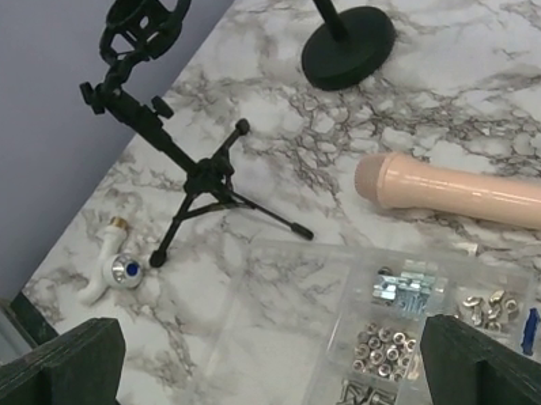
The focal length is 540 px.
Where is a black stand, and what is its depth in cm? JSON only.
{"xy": [351, 45], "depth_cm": 57.7}
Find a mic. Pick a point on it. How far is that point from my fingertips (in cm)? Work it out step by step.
Where the fingertips would meet: at (271, 330), depth ≈ 14.9 cm
Mic: at (393, 181), depth ≈ 44.0 cm
Forward = object depth - fingertip depth = 44.0 - 14.9 = 29.1 cm
Right of the fingertips ≈ 8.9 cm
Down from the fingertips ≈ -8.4 cm
Distance = √(forward² + right² + down²) = √(29.1² + 8.9² + (-8.4)²) = 31.6 cm
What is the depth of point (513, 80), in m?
0.478
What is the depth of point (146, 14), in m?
0.446
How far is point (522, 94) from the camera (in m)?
0.467
